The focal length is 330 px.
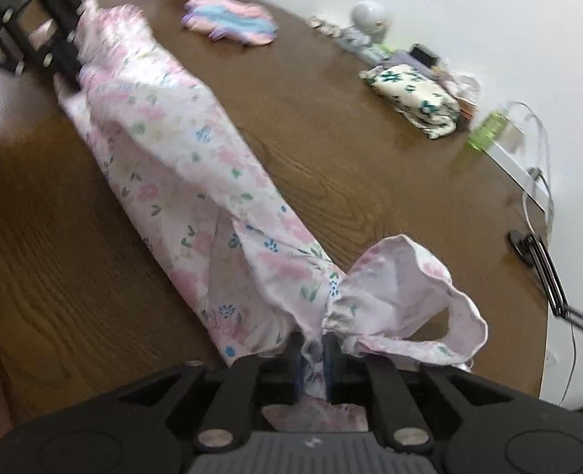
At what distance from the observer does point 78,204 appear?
17.7 cm

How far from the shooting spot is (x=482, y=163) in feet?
1.642

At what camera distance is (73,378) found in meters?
0.119

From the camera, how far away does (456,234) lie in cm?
31.0

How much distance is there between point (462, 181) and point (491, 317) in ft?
0.735

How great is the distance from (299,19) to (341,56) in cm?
25.6

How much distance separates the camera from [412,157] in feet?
1.260

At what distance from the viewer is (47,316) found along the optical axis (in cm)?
13.1

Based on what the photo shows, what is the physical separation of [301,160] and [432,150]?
0.244 m

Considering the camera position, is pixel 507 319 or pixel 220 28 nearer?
pixel 507 319

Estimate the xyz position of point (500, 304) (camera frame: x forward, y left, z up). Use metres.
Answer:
(0.265, -0.197, -0.062)

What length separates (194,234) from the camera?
0.164 m

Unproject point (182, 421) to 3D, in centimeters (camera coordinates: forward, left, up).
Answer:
(6.2, 2.5, -4.0)

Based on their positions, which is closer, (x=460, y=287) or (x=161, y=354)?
(x=161, y=354)

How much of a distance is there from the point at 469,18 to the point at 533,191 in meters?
0.388

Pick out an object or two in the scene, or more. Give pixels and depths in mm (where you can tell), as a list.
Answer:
- black clamp stand [548, 279]: 319 mm
- ruffled sleeve [409, 288]

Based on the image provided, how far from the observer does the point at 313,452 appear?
0.049m

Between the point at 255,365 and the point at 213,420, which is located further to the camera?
the point at 255,365
